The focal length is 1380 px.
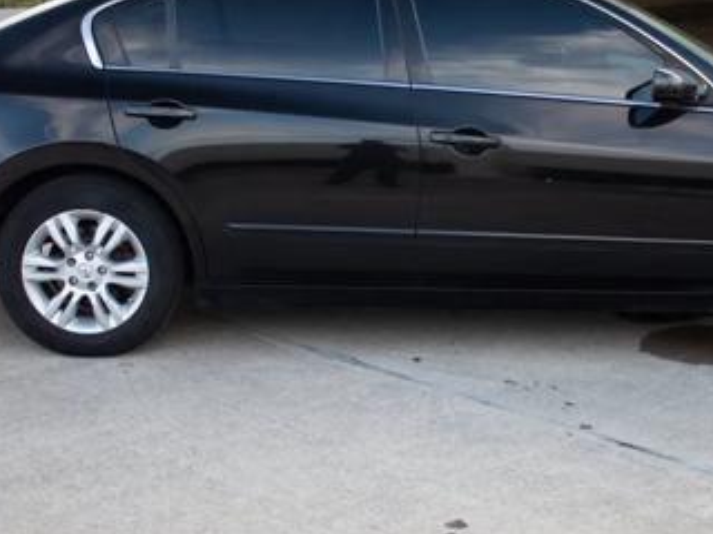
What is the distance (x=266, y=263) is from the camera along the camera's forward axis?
550 centimetres

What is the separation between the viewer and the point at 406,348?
5.71 metres

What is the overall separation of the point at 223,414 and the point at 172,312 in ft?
2.67

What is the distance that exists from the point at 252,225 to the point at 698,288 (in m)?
1.80

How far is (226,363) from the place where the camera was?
18.1 ft

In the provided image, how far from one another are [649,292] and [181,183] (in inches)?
75.2

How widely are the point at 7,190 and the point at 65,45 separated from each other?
24.2 inches

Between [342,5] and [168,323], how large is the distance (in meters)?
1.57

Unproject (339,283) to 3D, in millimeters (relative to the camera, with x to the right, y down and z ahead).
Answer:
(-66, 66, 5528)

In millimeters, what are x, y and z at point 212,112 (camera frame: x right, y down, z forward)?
(-559, -604, 5405)

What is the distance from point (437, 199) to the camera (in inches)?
212

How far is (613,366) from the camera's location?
18.1 feet

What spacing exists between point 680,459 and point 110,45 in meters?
2.72

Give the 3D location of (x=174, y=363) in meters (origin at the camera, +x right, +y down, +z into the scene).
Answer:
(-0.71, 0.38, 5.53)

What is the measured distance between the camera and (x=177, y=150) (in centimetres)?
539

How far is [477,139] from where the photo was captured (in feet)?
17.6

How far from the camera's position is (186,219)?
5463 millimetres

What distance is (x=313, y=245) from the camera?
5461 millimetres
